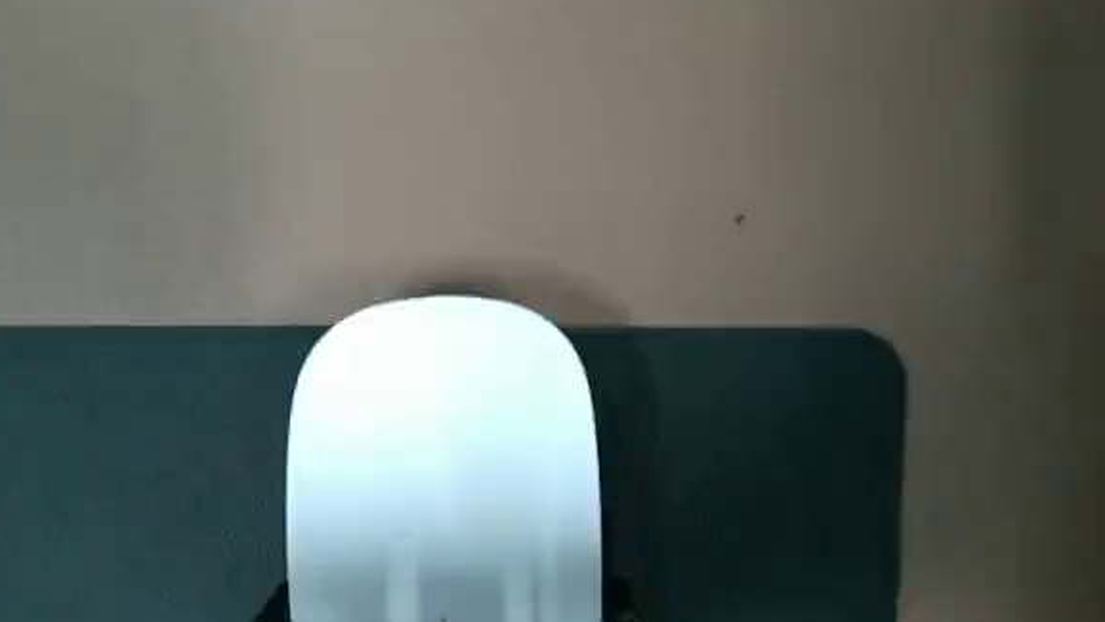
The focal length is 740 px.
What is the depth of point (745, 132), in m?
0.147
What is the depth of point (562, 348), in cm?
13.6
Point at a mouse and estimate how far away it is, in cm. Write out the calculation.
Pixel: (443, 516)
Edge pixels: (288, 553), (599, 545)
Apparent span = √((599 - 288)² + (553 - 545)²) = 311 px
Real span ≈ 5.7 cm
Depth = focal length · real span / apparent span = 740 · 5.7 / 311 = 13.6 cm
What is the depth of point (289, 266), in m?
0.159
